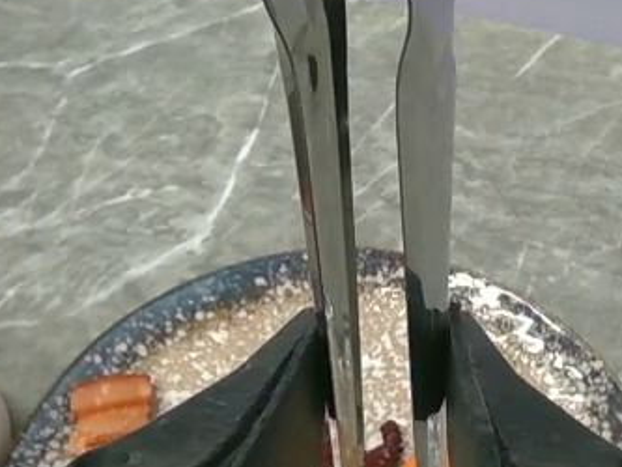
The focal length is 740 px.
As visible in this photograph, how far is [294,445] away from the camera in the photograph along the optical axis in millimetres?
105

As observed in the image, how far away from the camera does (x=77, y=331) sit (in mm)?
382

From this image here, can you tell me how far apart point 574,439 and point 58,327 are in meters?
0.342

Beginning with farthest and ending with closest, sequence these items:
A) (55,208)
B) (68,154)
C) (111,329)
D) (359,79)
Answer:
(359,79) → (68,154) → (55,208) → (111,329)

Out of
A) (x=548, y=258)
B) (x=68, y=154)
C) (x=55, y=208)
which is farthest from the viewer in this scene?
(x=68, y=154)

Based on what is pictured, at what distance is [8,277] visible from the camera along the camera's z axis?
40.8 centimetres

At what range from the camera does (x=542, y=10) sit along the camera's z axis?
519 millimetres

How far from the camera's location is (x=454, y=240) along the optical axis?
401 millimetres

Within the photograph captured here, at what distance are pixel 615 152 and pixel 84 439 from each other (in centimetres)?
33.5

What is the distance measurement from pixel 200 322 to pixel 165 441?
281mm

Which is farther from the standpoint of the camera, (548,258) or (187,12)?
(187,12)

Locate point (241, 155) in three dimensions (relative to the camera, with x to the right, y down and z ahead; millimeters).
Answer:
(-41, -47, 456)

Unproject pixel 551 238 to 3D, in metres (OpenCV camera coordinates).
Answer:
(0.134, 0.003, 0.397)

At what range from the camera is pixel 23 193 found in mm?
447

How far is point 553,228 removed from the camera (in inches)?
15.79

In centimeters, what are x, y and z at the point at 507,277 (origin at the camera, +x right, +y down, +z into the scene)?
(10.4, 2.3, 38.2)

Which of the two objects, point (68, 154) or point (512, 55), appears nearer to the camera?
point (68, 154)

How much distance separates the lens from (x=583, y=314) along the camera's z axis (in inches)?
14.27

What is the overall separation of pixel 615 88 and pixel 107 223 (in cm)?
33.6

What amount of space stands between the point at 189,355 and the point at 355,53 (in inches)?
10.27

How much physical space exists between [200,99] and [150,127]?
0.039 meters

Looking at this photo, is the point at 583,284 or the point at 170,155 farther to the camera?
the point at 170,155

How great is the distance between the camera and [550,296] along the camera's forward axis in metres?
0.372
